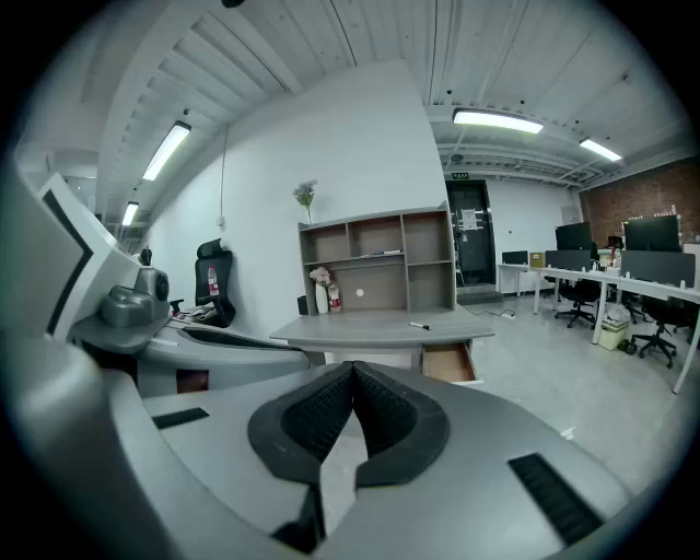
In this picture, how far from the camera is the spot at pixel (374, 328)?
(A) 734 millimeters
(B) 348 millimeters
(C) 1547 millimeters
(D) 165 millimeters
A
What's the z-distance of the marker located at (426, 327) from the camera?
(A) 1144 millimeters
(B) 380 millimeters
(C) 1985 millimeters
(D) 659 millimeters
D
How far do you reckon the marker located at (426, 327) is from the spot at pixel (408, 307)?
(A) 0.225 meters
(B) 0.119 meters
A
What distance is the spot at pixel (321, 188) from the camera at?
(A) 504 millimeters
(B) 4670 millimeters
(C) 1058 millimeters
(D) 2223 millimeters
C
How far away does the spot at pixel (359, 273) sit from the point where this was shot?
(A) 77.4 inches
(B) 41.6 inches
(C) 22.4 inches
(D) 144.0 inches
B
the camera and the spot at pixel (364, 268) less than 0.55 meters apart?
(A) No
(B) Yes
A
